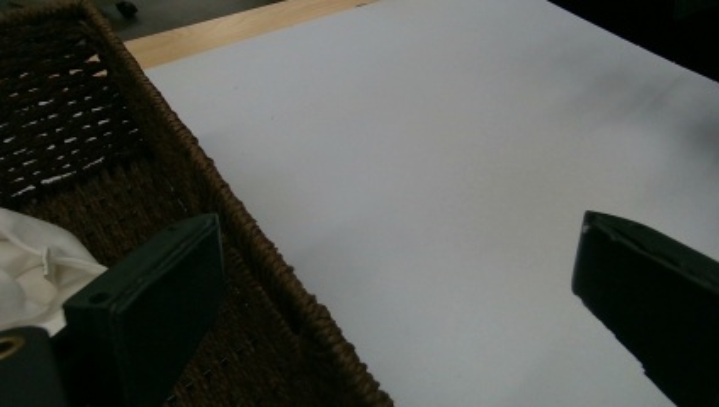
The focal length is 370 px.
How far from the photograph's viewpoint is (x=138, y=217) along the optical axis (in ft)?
0.847

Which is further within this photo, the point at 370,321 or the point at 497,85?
the point at 497,85

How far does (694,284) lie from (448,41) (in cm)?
46.4

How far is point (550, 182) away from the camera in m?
0.333

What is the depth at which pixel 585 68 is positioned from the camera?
1.512ft

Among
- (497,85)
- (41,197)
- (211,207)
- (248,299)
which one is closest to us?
(211,207)

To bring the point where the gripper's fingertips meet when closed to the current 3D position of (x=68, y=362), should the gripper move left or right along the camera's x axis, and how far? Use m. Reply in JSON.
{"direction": "left", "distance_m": 0.054}

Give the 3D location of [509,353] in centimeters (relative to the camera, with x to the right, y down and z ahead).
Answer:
(9.6, 9.6, 23.5)

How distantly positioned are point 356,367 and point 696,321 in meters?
0.079

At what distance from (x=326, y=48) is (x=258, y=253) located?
0.357 m

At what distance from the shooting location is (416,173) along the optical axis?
322 mm

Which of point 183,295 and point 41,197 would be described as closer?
point 183,295

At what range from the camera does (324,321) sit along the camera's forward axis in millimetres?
115

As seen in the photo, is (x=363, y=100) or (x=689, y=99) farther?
(x=689, y=99)

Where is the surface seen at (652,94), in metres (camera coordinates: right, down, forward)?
(0.352, -0.132, 0.440)

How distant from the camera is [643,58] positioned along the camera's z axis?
0.492 metres

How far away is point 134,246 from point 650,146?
0.480 metres

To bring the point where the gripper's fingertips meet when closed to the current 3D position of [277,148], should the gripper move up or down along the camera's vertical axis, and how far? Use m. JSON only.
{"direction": "up", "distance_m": 0.056}

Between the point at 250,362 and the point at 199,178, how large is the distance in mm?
116

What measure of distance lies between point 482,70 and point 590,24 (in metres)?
0.251

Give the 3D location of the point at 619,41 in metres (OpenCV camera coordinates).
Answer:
(0.367, -0.229, 0.515)

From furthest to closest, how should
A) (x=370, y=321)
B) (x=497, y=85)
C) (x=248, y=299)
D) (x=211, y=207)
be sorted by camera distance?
(x=497, y=85)
(x=370, y=321)
(x=248, y=299)
(x=211, y=207)

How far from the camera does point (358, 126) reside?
1.149 feet

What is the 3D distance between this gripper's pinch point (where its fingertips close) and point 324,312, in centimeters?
3.4

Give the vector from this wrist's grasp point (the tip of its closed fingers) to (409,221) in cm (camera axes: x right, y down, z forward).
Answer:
(2.9, 0.6, 17.6)

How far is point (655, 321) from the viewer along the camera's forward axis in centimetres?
6.9

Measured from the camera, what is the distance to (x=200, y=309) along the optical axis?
0.080 m
